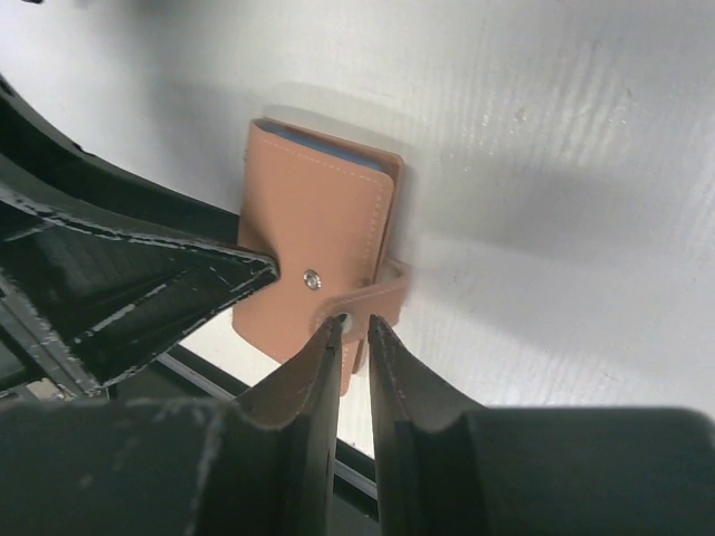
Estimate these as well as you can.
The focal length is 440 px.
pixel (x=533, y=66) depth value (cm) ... 13.2
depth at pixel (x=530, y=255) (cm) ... 15.0
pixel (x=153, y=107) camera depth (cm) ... 23.6
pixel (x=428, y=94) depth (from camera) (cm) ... 15.2
